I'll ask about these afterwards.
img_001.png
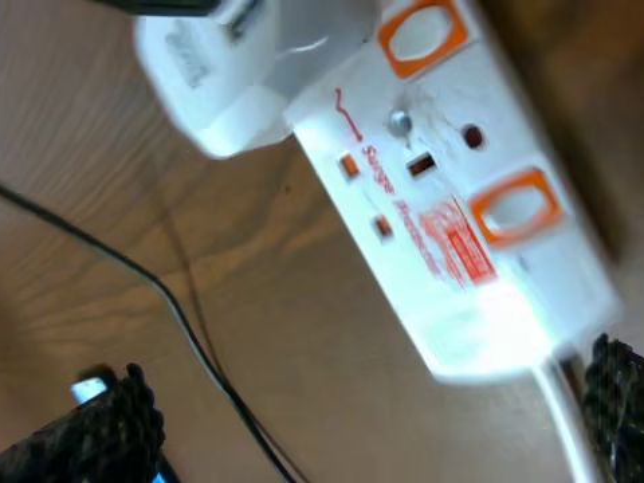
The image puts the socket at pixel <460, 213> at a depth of 122 mm.
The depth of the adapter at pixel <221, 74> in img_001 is 110 mm.
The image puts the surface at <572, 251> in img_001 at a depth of 112 mm.
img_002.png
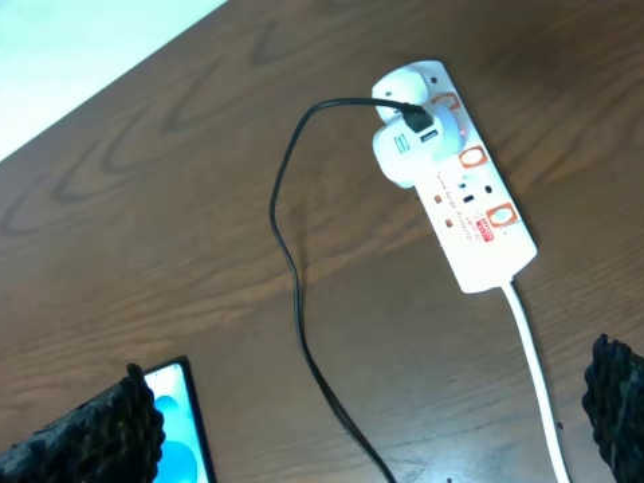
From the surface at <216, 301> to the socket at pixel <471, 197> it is 281 mm.
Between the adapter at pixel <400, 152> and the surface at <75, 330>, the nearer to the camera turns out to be the adapter at pixel <400, 152>.
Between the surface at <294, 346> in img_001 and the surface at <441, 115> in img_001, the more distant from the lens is the surface at <294, 346> in img_001.
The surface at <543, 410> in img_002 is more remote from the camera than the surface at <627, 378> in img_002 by 242 mm.
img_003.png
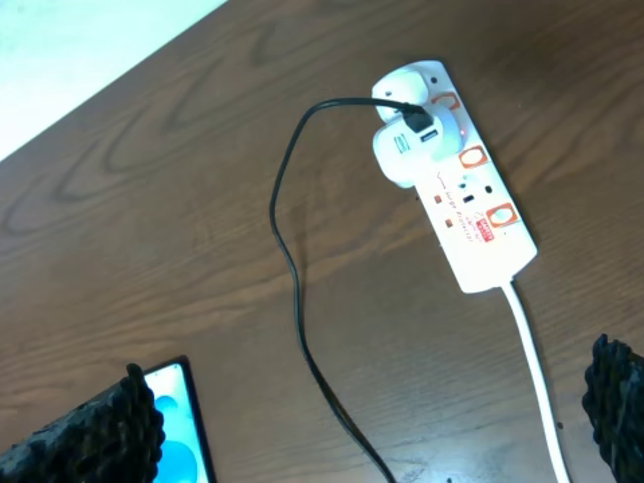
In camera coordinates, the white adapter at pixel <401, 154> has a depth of 336 mm.
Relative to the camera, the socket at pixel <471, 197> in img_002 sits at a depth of 339 mm.
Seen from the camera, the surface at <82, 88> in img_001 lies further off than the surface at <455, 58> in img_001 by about 139 mm.
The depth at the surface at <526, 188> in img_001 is 112 mm.
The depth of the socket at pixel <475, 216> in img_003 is 336 mm.
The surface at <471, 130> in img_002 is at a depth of 351 mm.
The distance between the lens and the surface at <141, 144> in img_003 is 547 mm.
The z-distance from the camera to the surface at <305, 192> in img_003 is 438 mm.
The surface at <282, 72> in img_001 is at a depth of 103 mm.
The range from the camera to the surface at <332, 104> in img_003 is 436 mm.
